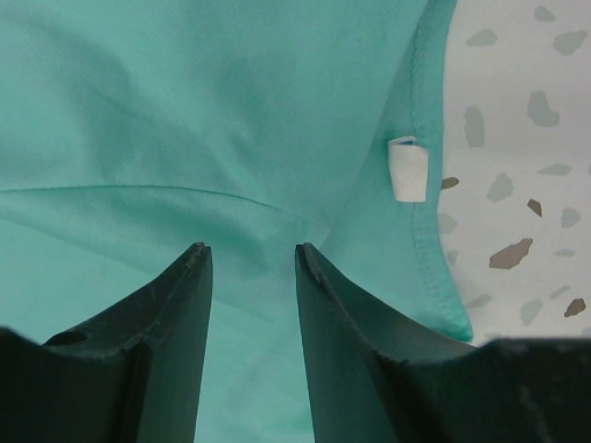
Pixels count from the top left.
[request] Would turning the camera left reduce the error in centring the cloth at column 85, row 118?
[reply] yes
[request] To spot the cloth at column 85, row 118 near the beginning of an edge-to-edge sweep of the photo, should the sweep begin at the right or left edge?
[reply] left
